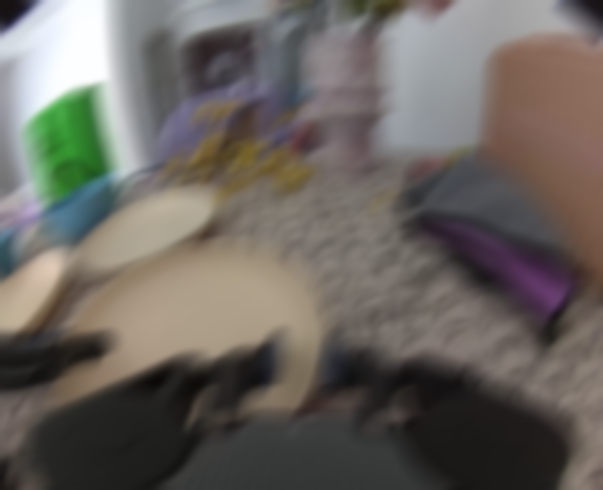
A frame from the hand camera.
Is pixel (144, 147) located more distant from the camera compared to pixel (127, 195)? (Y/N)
Y
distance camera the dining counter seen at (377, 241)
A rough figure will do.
The dining counter seen at (377, 241) sits about 272 millimeters away.
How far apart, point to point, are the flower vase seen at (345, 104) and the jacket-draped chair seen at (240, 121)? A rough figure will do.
Roughly 749 millimeters in a straight line.
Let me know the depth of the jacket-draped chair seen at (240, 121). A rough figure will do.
Looks like 958 millimeters.
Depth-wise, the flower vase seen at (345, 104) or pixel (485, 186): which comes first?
I'd say pixel (485, 186).
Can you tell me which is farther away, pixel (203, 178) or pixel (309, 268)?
Pixel (203, 178), I'd say.
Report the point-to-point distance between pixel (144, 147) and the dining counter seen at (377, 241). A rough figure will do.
About 3122 millimeters.
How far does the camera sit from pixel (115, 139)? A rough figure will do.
It's roughly 2106 millimeters from the lens.
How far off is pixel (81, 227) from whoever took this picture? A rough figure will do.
About 321 millimeters from the camera.
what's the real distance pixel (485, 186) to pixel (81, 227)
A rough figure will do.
~525 millimeters
